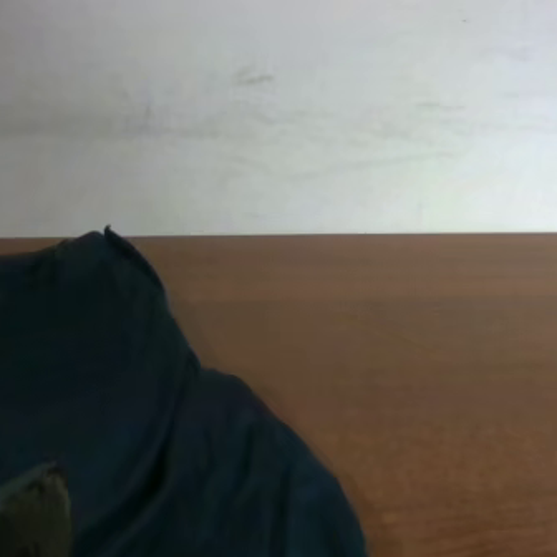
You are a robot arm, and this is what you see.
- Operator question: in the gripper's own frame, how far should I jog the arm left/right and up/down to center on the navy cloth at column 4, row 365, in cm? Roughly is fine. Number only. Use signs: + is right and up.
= [-23, -14]
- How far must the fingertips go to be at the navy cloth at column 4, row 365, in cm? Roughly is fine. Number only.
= 37
